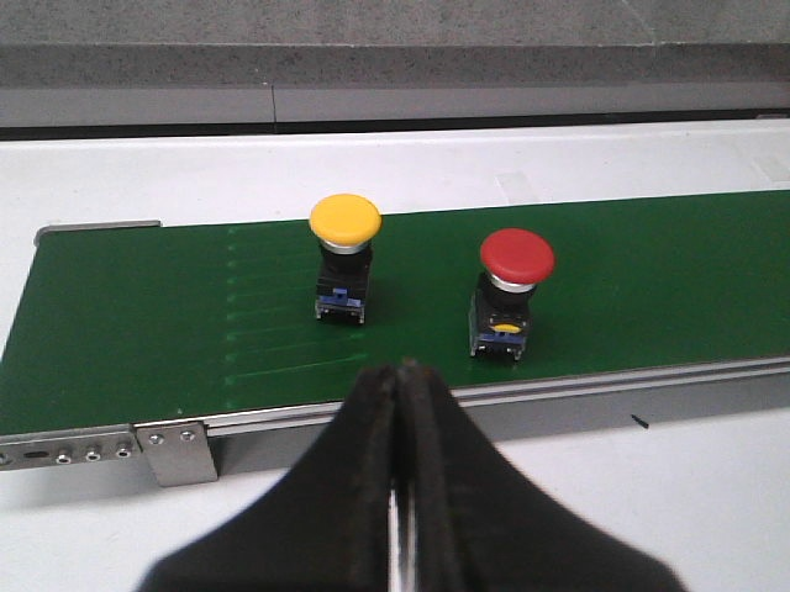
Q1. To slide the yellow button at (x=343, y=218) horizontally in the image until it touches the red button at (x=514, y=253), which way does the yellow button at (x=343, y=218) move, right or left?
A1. Right

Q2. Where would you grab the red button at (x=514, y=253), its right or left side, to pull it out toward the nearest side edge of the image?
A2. Right

